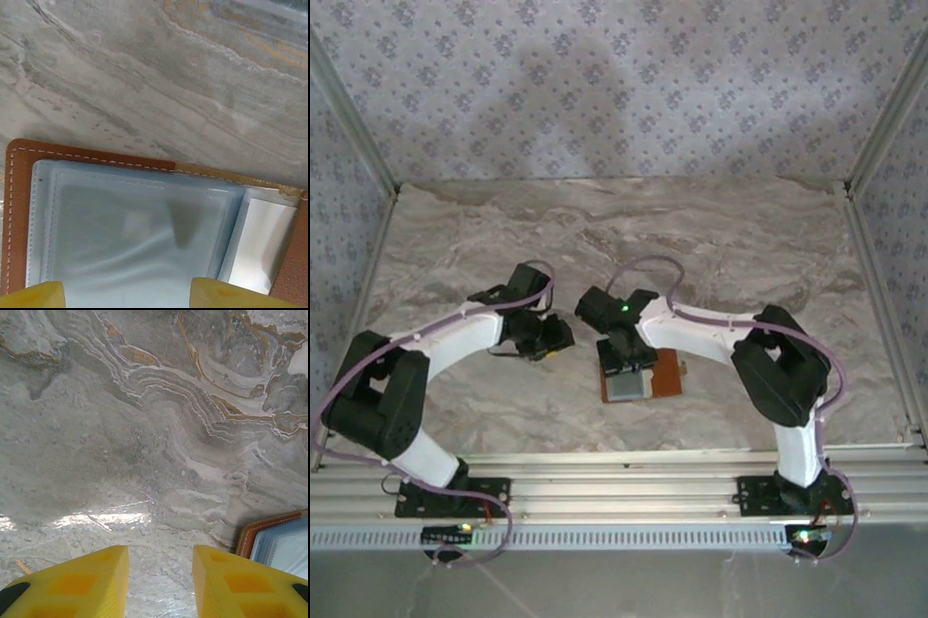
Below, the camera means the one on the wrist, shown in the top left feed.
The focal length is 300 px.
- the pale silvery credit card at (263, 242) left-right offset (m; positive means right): 0.049
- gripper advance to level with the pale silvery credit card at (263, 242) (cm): 1.7
